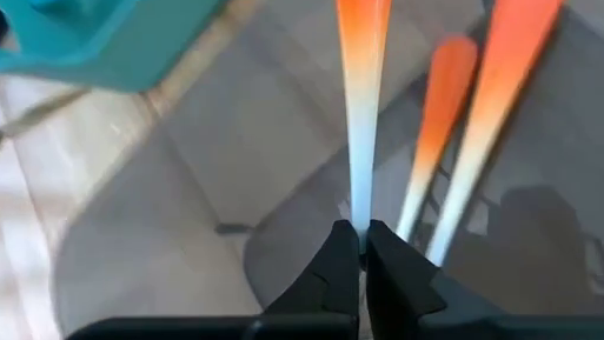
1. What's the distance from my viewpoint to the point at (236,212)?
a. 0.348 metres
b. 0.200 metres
b
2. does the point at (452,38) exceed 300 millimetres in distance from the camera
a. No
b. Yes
a
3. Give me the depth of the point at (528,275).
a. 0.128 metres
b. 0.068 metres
a
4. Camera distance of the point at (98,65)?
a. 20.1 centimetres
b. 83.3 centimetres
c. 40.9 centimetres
a
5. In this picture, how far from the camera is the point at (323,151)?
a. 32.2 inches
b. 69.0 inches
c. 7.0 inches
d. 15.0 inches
c
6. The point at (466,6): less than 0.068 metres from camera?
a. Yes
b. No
b
